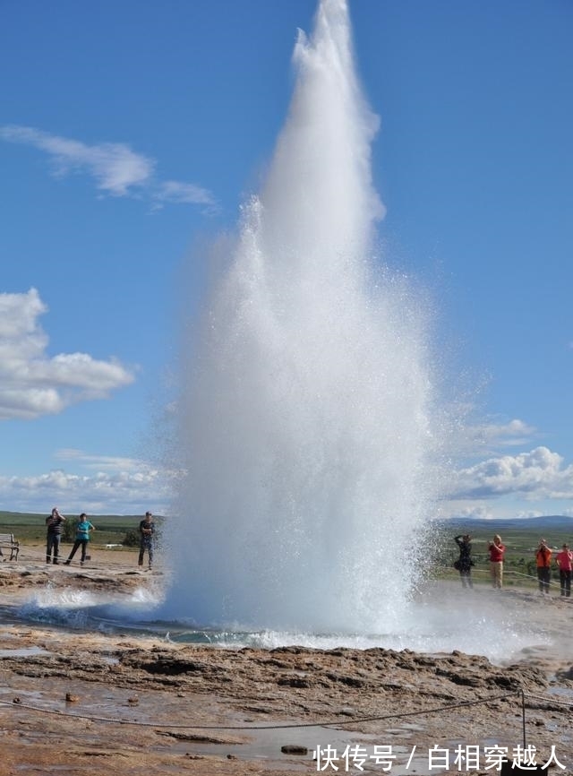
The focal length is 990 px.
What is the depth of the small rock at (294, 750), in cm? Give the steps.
Edge pixels: (280, 749), (308, 751)
Real size ~ 21.2 cm
Size in pixels = sqrt((308 - 280)**2 + (751 - 749)**2) = 28 px
Depth = focal length * real size / size in pixels = 990 * 21.2 / 28 = 749.6 cm
